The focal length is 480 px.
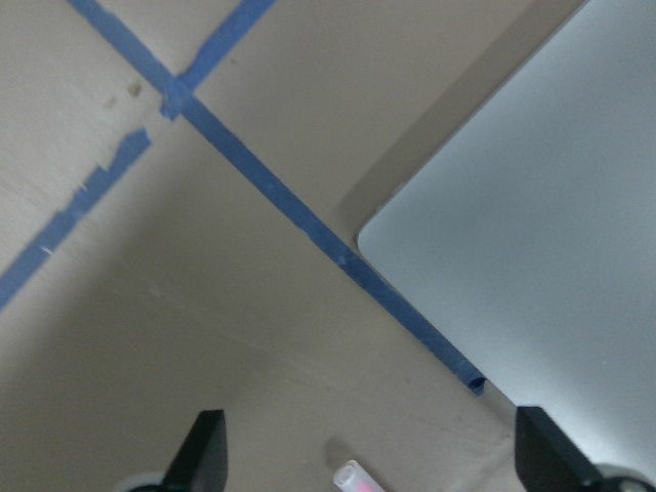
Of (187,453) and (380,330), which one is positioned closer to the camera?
(187,453)

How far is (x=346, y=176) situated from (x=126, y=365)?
141 mm

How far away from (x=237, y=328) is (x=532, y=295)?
0.481 ft

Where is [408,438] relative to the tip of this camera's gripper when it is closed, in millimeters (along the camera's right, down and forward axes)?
(29, 44, 93)

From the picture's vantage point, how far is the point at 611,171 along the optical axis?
0.741 feet

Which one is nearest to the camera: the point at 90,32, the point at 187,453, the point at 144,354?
the point at 187,453

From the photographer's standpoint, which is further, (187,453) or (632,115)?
(632,115)

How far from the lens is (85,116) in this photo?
0.21 m

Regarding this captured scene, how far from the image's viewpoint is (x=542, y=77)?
8.46 inches

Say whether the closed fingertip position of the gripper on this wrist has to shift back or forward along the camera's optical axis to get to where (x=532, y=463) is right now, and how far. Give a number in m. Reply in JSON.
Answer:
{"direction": "back", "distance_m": 0.027}

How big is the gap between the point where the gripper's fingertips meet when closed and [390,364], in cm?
8.6

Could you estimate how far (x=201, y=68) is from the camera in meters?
0.21

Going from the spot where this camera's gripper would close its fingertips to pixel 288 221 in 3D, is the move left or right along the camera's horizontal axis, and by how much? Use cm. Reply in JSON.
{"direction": "left", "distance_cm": 3.2}

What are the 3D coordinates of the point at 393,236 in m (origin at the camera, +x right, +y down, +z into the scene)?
(0.029, -0.006, 0.224)

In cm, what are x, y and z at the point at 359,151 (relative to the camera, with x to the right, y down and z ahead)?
(1.3, -4.5, 22.3)

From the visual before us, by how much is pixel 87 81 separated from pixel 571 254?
9.34 inches

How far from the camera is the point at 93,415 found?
236mm

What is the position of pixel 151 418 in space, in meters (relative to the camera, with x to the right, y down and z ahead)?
(-0.090, 0.086, 0.239)

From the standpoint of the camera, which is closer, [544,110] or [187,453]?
[187,453]

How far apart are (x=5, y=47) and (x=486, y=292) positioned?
24.1 cm

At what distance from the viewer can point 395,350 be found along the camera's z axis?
0.797ft

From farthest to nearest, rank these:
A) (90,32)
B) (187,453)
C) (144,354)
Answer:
(144,354) > (90,32) > (187,453)

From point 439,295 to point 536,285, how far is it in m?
0.05

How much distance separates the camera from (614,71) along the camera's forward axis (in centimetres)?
21.7

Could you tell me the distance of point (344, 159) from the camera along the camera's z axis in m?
0.22

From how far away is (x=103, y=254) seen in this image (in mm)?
221

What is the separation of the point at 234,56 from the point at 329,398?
0.17 meters
